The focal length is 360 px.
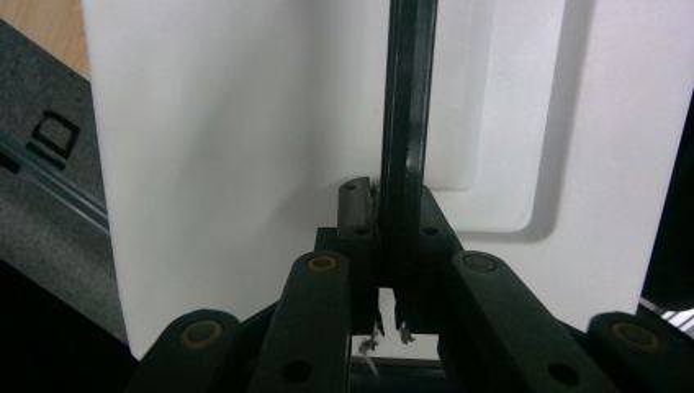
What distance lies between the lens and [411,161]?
0.079 m

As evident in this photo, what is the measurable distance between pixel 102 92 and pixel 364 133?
0.401 feet

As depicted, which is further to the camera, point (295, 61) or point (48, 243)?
point (48, 243)

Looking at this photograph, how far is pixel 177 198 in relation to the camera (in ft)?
0.570

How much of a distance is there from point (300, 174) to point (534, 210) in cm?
11.6

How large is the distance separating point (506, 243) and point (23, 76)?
1.334 m

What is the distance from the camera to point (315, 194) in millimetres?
172

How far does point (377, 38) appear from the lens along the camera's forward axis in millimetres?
153

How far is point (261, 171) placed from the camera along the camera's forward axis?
0.559 ft

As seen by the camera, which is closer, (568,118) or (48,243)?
(568,118)

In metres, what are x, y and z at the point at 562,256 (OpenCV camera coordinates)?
(0.107, 0.029, 0.175)

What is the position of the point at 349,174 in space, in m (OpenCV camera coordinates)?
(0.001, -0.011, 0.169)

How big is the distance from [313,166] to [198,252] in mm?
74

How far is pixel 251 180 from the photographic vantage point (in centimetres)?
17.2

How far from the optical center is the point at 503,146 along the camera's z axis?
168mm

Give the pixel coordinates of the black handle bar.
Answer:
(403, 123)

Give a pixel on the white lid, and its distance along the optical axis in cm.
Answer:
[211,148], 16.8 cm

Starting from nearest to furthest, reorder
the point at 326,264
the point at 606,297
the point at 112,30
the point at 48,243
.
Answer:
the point at 326,264, the point at 112,30, the point at 606,297, the point at 48,243

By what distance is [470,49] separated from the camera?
0.516 feet
